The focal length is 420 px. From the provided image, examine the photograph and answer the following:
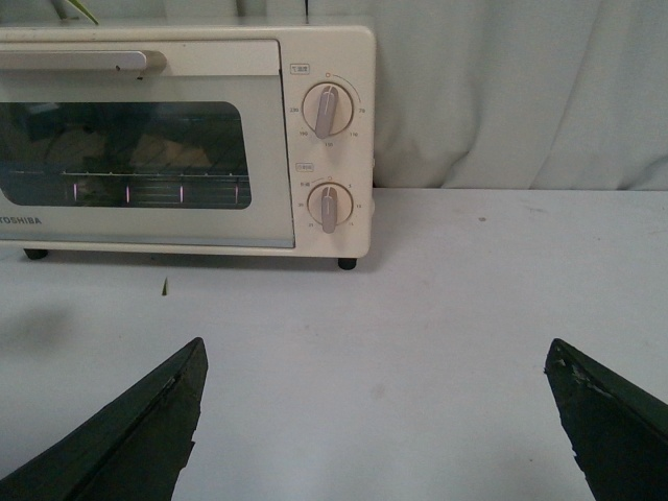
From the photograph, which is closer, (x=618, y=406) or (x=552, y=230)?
(x=618, y=406)

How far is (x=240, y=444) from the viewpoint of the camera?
0.791ft

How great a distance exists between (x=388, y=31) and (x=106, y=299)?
0.380m

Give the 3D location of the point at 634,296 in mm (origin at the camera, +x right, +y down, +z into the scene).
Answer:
(260, 36, 358)

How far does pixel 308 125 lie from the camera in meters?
0.297

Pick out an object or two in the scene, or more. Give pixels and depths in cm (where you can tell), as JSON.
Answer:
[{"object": "grey curtain", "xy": [500, 93], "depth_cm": 46.2}, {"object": "oven", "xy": [188, 136]}]

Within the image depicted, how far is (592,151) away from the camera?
1.648 feet

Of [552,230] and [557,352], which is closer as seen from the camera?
[557,352]

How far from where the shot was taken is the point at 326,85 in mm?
281

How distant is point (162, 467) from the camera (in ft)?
0.259

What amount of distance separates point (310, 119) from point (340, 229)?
9.1 centimetres

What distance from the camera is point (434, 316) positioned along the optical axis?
0.336 meters

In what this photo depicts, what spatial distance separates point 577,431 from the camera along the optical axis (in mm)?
88

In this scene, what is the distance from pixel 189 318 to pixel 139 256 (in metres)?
0.120

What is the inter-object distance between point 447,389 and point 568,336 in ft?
0.381

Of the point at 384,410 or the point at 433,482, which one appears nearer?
the point at 433,482

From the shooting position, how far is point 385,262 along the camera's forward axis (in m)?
0.403

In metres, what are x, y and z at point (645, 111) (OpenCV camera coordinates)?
(0.353, -0.164, 0.467)
